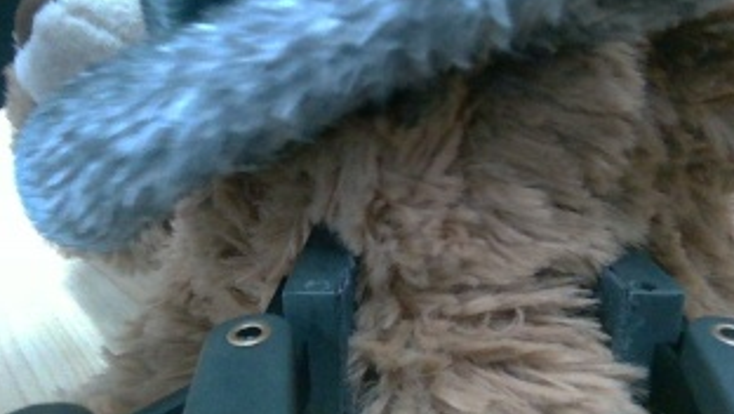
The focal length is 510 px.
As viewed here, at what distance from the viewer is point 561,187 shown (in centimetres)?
8.1

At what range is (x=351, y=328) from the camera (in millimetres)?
79

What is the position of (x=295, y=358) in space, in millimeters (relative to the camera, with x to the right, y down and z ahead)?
(-9, 20, 67)

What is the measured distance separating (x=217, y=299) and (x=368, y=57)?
0.052 m

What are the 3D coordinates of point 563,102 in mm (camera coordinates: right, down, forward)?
(32, -17, 80)

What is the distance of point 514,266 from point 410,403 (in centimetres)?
2.6

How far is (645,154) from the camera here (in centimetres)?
8.2

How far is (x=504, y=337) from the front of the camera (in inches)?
2.97

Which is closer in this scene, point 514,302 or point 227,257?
point 514,302

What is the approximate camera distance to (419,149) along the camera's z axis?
0.271 feet

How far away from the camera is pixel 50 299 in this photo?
23.9 centimetres

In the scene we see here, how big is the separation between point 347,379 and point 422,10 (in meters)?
0.059

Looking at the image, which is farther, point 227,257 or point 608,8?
point 227,257

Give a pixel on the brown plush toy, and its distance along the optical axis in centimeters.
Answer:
(471,325), 7.7 centimeters

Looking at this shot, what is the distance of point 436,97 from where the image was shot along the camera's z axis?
0.082 meters

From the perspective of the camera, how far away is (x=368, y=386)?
0.078 m

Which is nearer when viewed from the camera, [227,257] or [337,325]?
[337,325]

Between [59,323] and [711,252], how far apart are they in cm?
23.8

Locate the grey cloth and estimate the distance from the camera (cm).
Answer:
[307, 43], 8.8 cm
